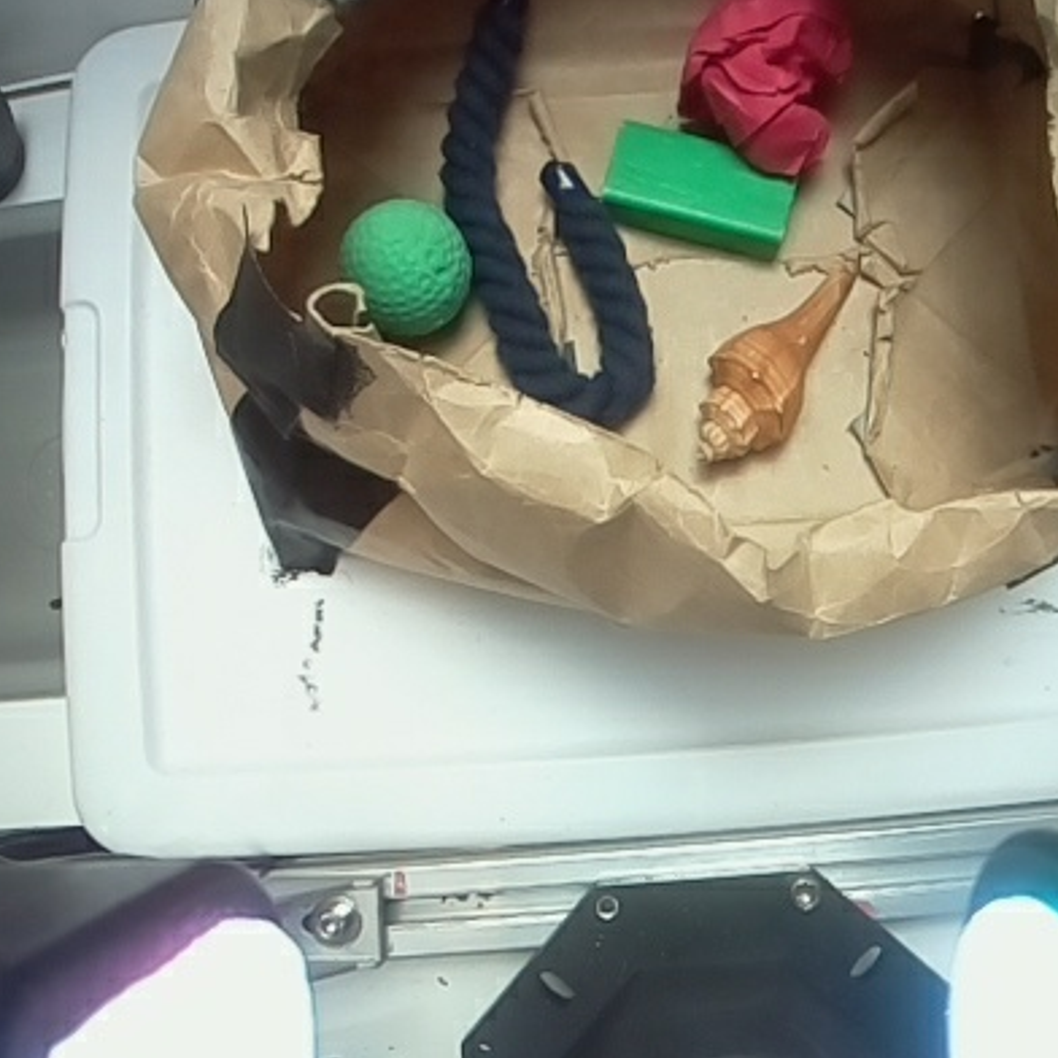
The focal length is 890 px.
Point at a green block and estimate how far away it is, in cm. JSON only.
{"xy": [681, 184], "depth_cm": 28.7}
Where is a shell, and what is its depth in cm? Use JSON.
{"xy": [751, 406], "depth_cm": 27.4}
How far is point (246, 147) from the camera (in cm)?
19.8
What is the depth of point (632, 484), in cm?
18.5
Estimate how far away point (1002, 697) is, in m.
0.281
